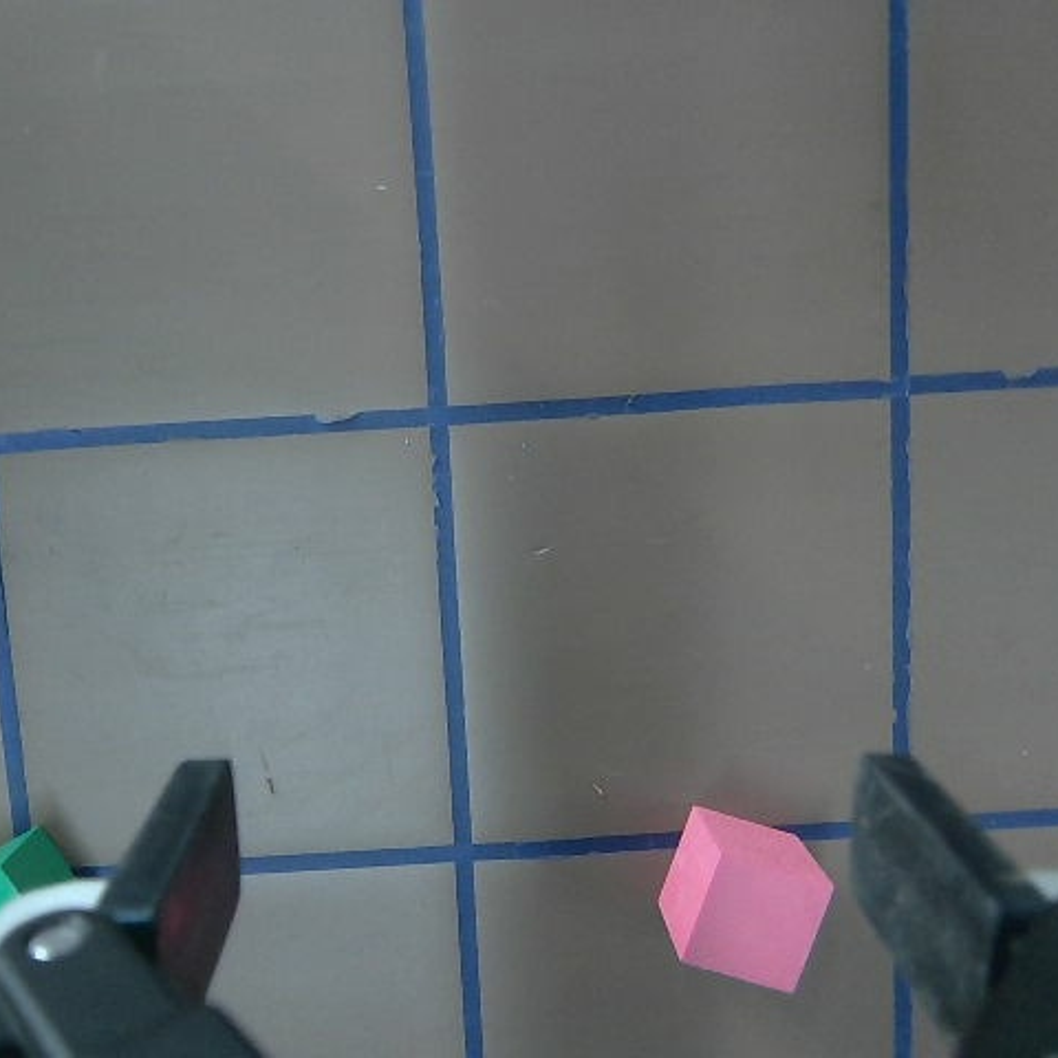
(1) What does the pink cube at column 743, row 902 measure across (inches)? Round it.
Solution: Approximately 3 inches.
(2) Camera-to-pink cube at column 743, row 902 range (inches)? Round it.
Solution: Approximately 19 inches.
